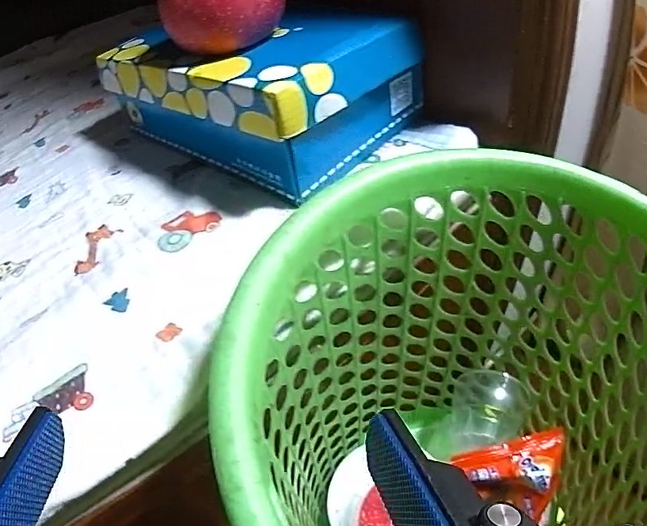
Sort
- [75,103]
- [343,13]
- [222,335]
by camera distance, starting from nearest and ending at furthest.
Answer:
[222,335] < [343,13] < [75,103]

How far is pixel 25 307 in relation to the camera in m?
0.270

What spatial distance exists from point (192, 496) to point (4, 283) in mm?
198

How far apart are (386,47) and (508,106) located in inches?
3.85

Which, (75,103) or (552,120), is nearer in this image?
(552,120)

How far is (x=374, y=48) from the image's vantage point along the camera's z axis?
0.299 m

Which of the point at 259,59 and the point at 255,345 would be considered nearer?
the point at 255,345

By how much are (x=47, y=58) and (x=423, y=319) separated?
2.224ft

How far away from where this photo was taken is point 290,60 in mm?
279

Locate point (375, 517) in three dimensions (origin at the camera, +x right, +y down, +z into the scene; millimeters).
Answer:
(42, 166, 293)

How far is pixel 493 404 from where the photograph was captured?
341mm

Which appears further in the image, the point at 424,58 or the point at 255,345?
the point at 424,58

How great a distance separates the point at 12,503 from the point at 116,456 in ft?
0.447

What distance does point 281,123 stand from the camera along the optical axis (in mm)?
263

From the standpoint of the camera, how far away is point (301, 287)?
0.775 feet

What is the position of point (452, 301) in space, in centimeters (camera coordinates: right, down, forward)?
(8.9, 2.5, 32.7)

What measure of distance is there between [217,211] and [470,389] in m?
0.226

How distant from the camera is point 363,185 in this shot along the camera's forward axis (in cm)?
24.3

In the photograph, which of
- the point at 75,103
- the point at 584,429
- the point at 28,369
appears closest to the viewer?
the point at 28,369

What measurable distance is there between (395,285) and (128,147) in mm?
267

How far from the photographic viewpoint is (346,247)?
24.8 cm

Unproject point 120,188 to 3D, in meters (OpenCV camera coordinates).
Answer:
(-0.156, -0.060, 0.355)

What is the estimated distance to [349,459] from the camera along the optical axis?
1.095ft
